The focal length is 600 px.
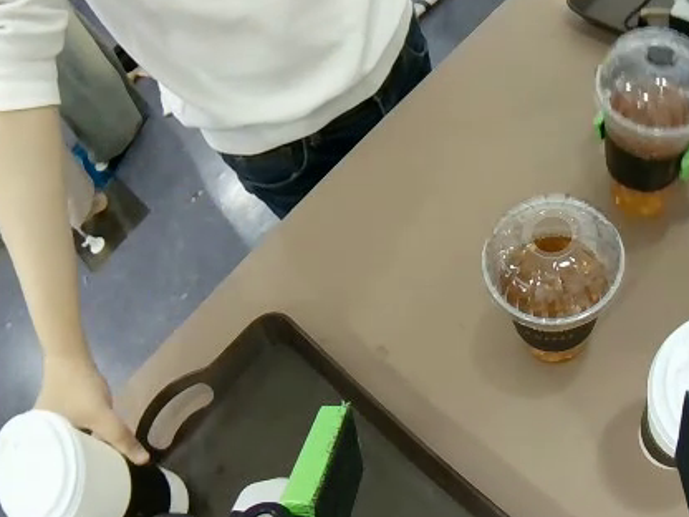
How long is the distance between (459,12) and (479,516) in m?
1.940

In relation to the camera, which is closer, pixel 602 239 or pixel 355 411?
pixel 602 239

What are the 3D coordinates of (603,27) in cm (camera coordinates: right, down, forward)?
(29.4, -26.5, 60.7)

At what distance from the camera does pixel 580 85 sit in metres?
0.597

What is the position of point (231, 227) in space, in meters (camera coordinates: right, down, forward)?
(-0.350, -0.092, 1.824)

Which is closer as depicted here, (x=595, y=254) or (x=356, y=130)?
(x=595, y=254)

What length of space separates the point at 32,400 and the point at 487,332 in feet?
5.850

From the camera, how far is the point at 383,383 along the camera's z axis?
52.6cm

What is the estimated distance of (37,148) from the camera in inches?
18.53

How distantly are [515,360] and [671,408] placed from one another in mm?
211

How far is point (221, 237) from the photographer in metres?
1.819

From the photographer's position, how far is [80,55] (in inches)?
69.06

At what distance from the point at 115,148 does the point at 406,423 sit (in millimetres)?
1903

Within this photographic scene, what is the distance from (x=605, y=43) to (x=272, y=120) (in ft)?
1.302

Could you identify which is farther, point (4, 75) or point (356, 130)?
point (356, 130)

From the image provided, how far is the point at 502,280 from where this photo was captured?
1.262ft

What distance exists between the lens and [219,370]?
0.559 m

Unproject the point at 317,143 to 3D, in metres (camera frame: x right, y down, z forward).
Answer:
(-0.037, -0.149, 0.768)

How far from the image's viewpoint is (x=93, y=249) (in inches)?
77.70

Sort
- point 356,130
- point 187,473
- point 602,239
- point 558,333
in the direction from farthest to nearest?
1. point 356,130
2. point 187,473
3. point 558,333
4. point 602,239

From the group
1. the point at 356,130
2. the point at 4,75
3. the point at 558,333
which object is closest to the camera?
the point at 558,333

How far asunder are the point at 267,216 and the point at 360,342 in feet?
4.232

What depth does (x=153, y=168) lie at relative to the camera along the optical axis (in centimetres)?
206.7
